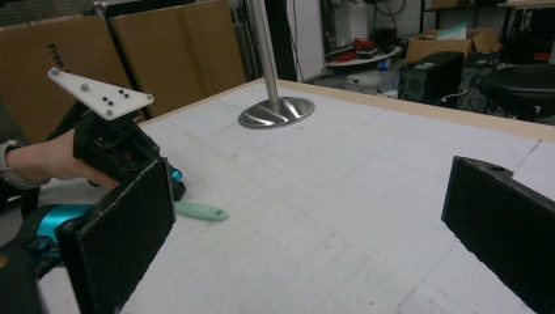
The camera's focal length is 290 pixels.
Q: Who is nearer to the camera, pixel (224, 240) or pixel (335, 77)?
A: pixel (224, 240)
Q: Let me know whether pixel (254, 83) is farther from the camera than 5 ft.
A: no
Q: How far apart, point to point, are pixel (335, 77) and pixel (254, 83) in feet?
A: 7.5
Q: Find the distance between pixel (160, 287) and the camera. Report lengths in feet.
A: 0.8
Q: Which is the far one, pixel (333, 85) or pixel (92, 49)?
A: pixel (333, 85)
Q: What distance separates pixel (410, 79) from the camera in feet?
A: 5.3
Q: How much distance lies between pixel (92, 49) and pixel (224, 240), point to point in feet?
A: 6.0
